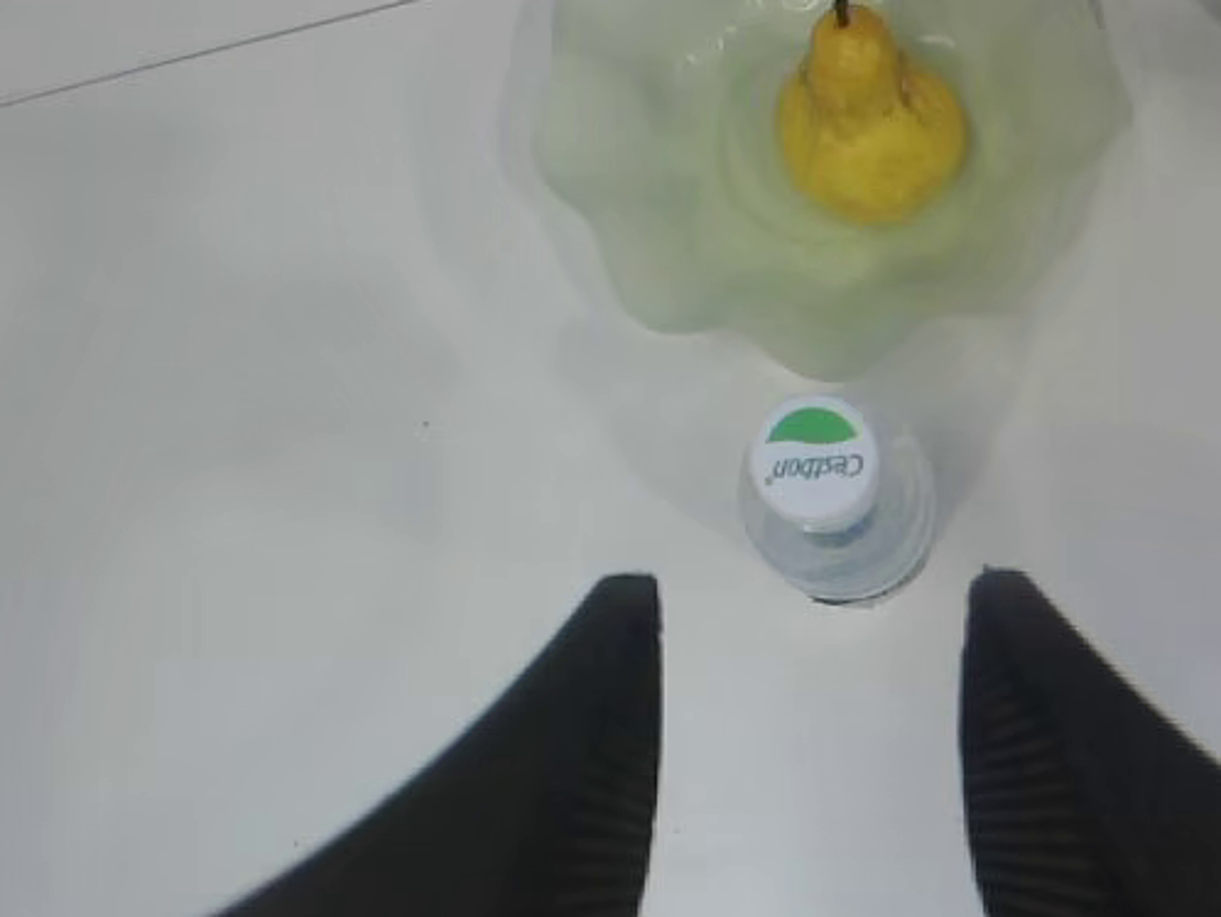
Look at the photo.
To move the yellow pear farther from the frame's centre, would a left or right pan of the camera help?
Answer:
left
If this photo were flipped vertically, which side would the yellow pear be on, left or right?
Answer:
right
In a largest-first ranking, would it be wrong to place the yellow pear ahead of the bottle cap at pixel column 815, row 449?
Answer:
no
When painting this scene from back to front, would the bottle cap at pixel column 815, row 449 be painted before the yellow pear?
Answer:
no
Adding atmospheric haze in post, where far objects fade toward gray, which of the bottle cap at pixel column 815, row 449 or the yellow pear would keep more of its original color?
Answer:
the bottle cap
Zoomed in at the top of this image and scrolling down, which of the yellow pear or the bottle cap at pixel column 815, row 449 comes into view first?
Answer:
the yellow pear
